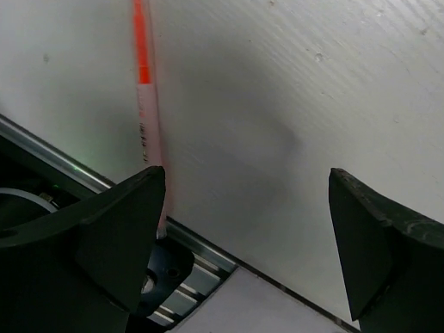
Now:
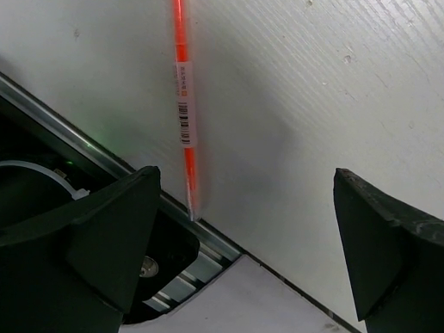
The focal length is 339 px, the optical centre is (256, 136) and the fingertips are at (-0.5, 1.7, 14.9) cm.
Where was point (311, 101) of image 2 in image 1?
[287, 103]
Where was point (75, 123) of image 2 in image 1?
[58, 146]
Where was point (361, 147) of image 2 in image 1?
[347, 146]
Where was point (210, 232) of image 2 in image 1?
[203, 244]
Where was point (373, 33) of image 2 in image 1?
[342, 27]
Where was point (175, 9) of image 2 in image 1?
[138, 33]
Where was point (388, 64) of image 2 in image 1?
[363, 58]
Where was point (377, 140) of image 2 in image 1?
[362, 138]
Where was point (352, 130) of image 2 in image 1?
[334, 129]
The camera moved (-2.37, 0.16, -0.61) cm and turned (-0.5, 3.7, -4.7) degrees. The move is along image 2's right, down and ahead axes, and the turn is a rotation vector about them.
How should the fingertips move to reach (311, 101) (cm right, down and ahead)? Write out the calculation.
Match in image 1: (287, 103)
Lens distortion: small
Without the rotation = (287, 103) rotated by (0.5, -3.7, 4.7) degrees = (268, 102)
Parallax in x = 268 − 311 = -43 px
Pixels from centre = 268 − 256 = 12 px
Depth = (focal length × move right − pixels from centre × move ahead) ÷ parallax = (339 × (-2.37) − 12 × (-0.61)) ÷ (-43) = (-803.43 − (-7.32)) ÷ (-43) = -796.11 ÷ (-43) = 18.5 cm
Right of the camera = (x − centre x) × depth ÷ focal length = (311 − 256) × 18.5 ÷ 339 = 3.0 cm
Down from the camera = (y − centre y) × depth ÷ focal length = (101 − 136) × 18.5 ÷ 339 = -1.9 cm
Offset = (right, down, depth) − fingertips = (3.0, -1.9, 18.5) − (-0.5, 1.7, 14.9) = (3.5, -3.6, 3.6) cm
Between the fingers? no
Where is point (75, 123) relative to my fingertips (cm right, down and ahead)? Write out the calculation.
Match in image 1: (58, 146)
Lens distortion: small
Without the rotation = (58, 146) rotated by (0.5, -3.7, 4.7) degrees = (27, 126)
Parallax in x = 27 − 75 = -48 px
Pixels from centre = 27 − 256 = -229 px
Depth = (focal length × move right − pixels from centre × move ahead) ÷ parallax = (339 × (-2.37) − (-229) × (-0.61)) ÷ (-48) = (-803.43 − 139.69) ÷ (-48) = -943.12 ÷ (-48) = 19.6 cm
Right of the camera = (x − centre x) × depth ÷ focal length = (75 − 256) × 19.6 ÷ 339 = -10.5 cm
Down from the camera = (y − centre y) × depth ÷ focal length = (123 − 136) × 19.6 ÷ 339 = -0.8 cm
Offset = (right, down, depth) − fingertips = (-10.5, -0.8, 19.6) − (-0.5, 1.7, 14.9) = (-10.0, -2.5, 4.7) cm
Between the fingers? no
